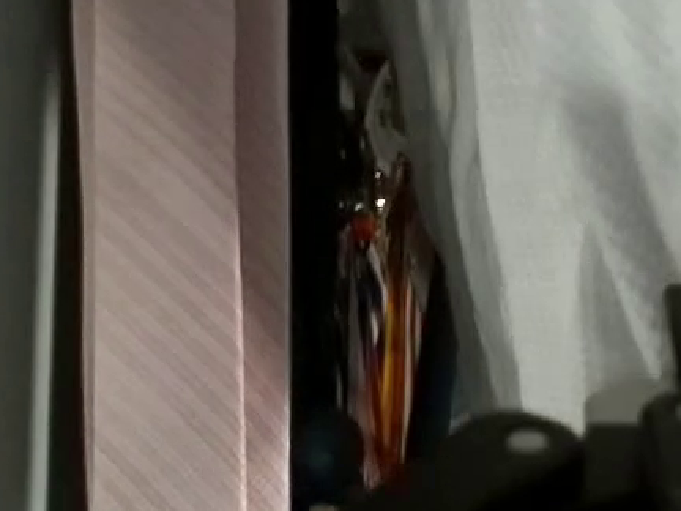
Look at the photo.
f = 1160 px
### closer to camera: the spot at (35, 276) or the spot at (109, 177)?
The spot at (109, 177) is closer to the camera.

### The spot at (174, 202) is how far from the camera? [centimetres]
It's 28.2 centimeters away.

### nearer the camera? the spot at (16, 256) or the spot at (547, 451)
That's the spot at (547, 451).

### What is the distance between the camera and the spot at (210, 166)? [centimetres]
Roughly 28.6 centimeters.

